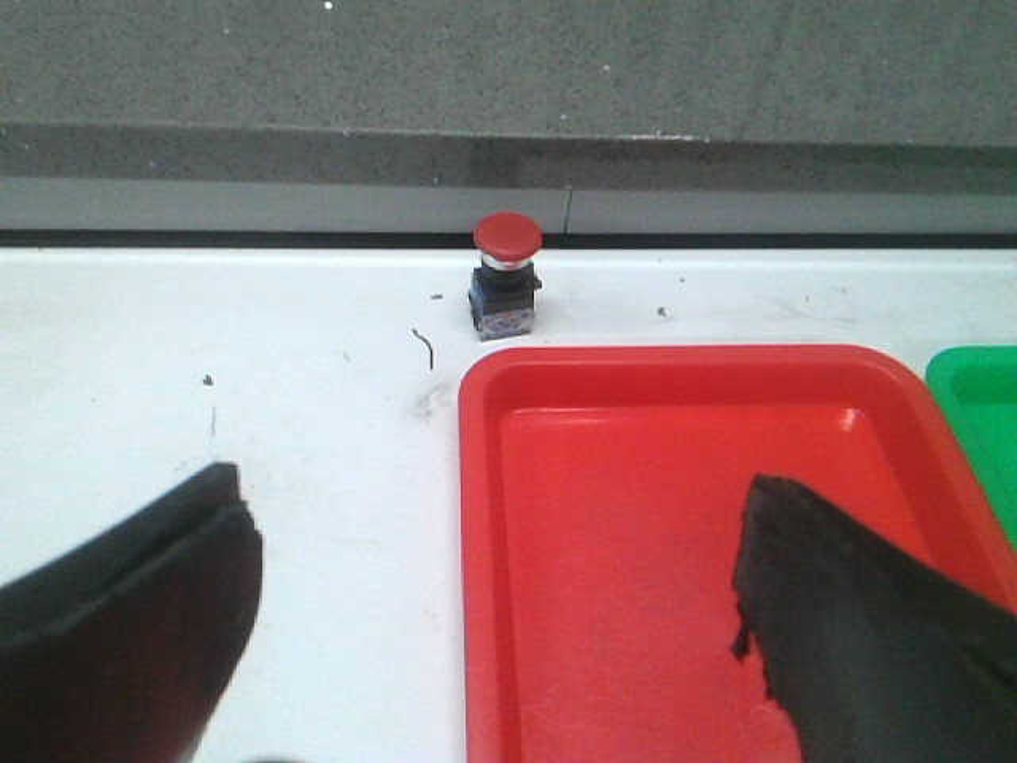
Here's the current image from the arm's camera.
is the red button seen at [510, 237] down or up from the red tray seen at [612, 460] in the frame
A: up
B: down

A

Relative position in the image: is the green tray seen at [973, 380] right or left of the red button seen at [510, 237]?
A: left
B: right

B

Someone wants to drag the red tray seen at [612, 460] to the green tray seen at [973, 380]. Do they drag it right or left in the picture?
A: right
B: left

A

